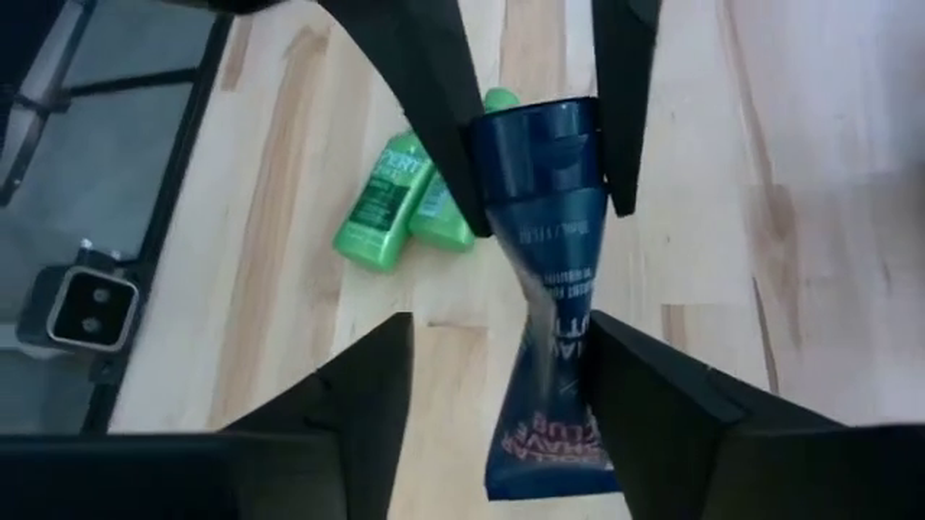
1. Up or down from the gripper's aim in the wrist cam: how far to the dark blue tube at (547, 217) (cm)?
up: 3.0
2. Tell me the distance from the camera to the dark blue tube at (547, 217). [cm] Number only.
9.4
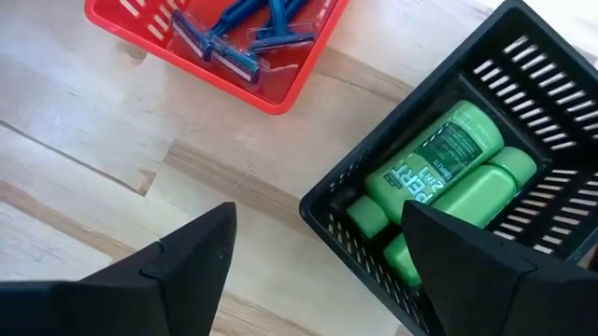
3. Up or down from the gripper's aim in the wrist cam: how far to the black basket at (523, 121) (cm)?
up: 1.5
4. Tell me the distance from the camera to the black basket at (523, 121). [cm] Number only.
19.1
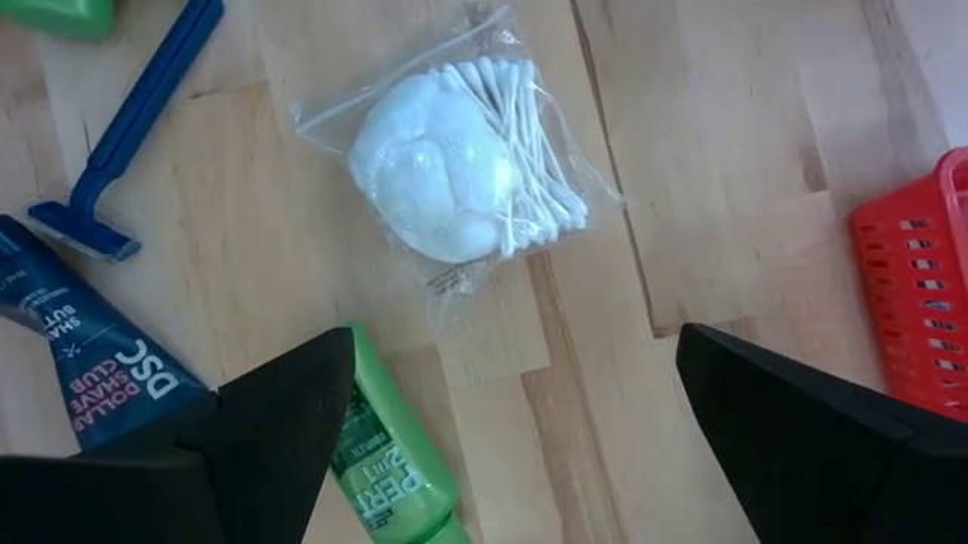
5. Up or down from the gripper's aim in the wrist cam: how far to the green tube at (384, 452) (cm)?
down: 6.5
6. Tell me the distance from the camera to the green tube at (384, 452). [cm] Number only.
17.3
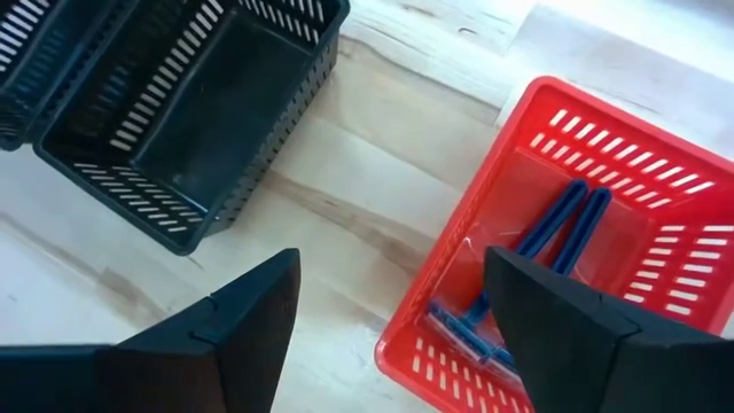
7. Up or down from the gripper's aim in the wrist cam: how far to the black basket at (196, 115) (cm)?
up: 2.5
8. Tell me the distance from the camera to the red slotted basket at (642, 182). [cm] Number only.
18.9
